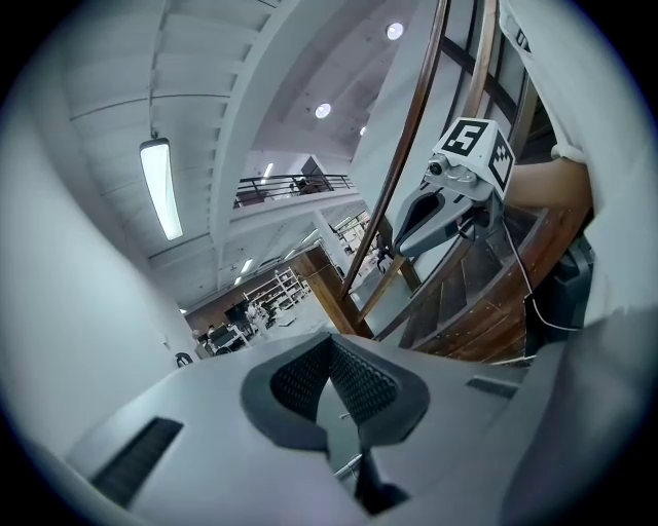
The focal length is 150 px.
[request] Tell me which of pixel (x=252, y=217) and pixel (x=250, y=330) sits nearer to the lens.
[reply] Pixel (x=252, y=217).
[request] I want to know how far pixel (x=286, y=134) is from pixel (x=414, y=282). Round it.
[reply] 17 feet.
[request] Pixel (x=414, y=282) — depth? Round it.
[reply] 7 feet.
